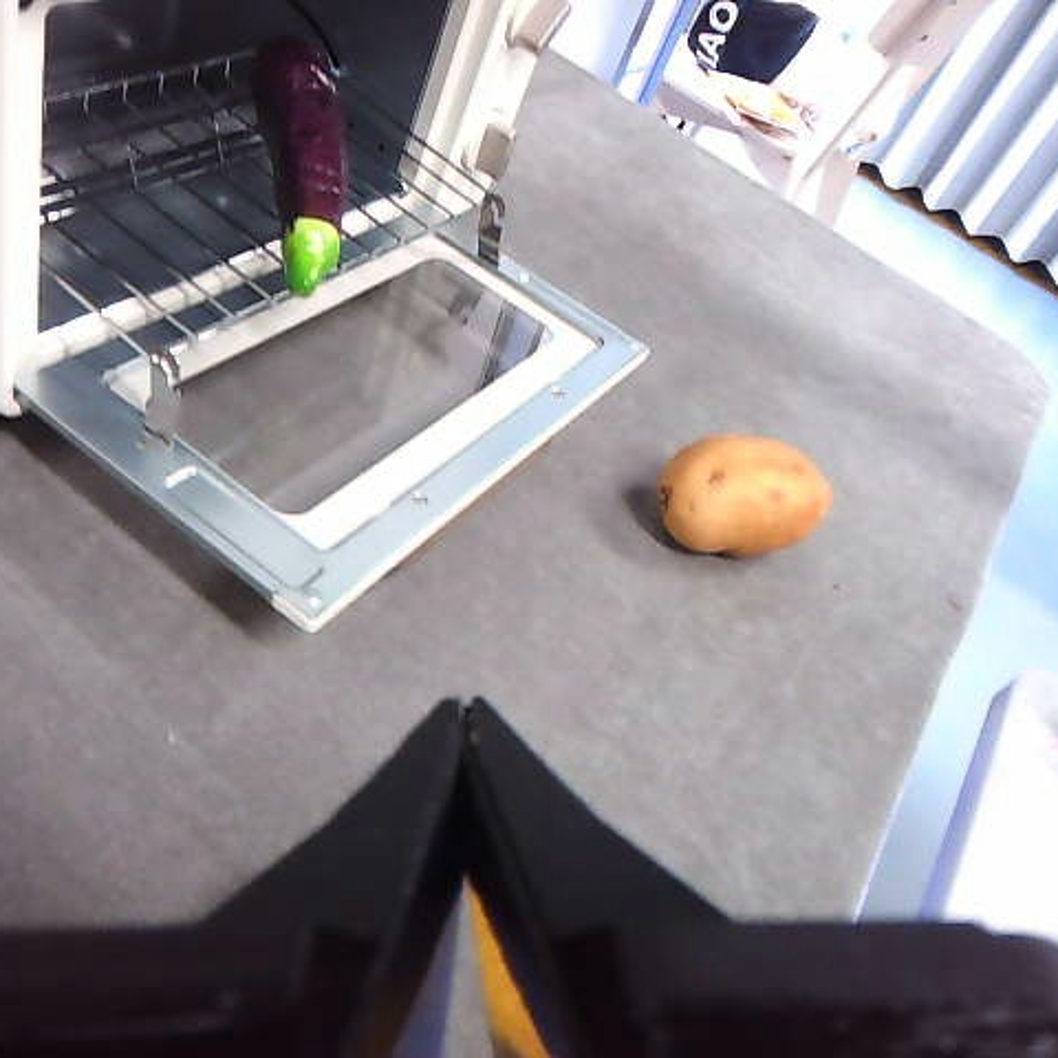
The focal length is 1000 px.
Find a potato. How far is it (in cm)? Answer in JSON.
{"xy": [748, 497], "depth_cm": 50.0}
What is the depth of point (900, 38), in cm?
163.1
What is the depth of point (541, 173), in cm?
76.9
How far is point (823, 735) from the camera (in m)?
0.474
